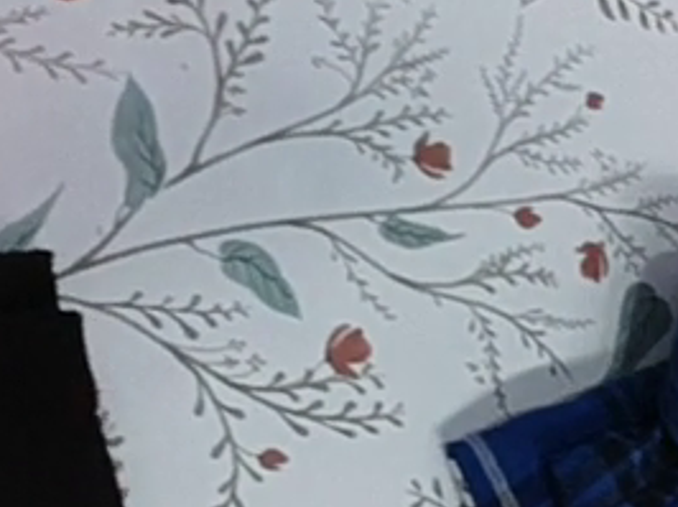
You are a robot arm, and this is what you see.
### Taking depth into account, what's the distance between pixel column 592, row 345 and pixel column 533, row 401 (meters)?
0.025 m

### In this image, which is closer: pixel column 110, row 225 or pixel column 498, row 340?
pixel column 110, row 225

### Pixel column 533, row 401 or pixel column 95, row 225, which one's closer?
pixel column 95, row 225

### Distance, pixel column 319, row 184 to pixel column 95, row 225 (meters)?
0.053 m

### What is the depth value of pixel column 480, row 419 (meters)?
0.211 m

### distance from camera to pixel column 319, row 184 (meters)?
0.202 m

### How far apart, point to point, are pixel column 480, row 419 and pixel column 110, row 225 (meters)?
0.100 m

### For this image, determine the depth of pixel column 592, row 345. Report lengths in meters.
0.228 m

